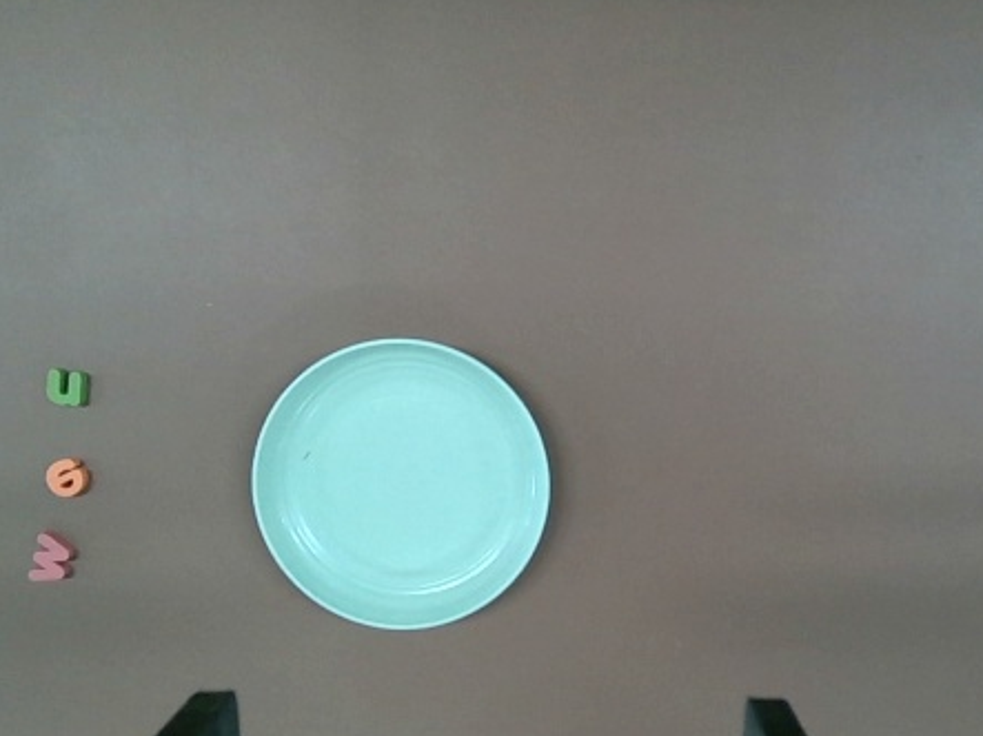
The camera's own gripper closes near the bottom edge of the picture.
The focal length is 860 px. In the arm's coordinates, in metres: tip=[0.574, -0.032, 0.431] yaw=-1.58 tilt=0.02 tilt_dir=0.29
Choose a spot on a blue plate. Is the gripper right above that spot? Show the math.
Blue plate: at (400, 455)
Where the gripper would land: (537, 436)
Offset right in the picture: about -0.095 m
Offset up in the picture: about -0.015 m
Picture right, in the arm's axes = (cos(yaw), sin(yaw)) = (cos(-1.58), sin(-1.58)) = (-0.009, -1.000)
Picture up, in the arm's axes = (-sin(yaw), cos(yaw)) = (1.000, -0.009)
Move = offset right * picture right + offset up * picture up = -0.095 * (-0.009, -1.000) + (-0.015) * (1.000, -0.009) = (-0.014, 0.095) m
Target = tip + move = (0.574, -0.032) + (-0.014, 0.095) = (0.560, 0.063) m
Distance to move = sqrt((-0.014)^2 + 0.095^2) = 0.096 m
Lined up (within 0.02 m)? 0.096 >= 0.02, so no
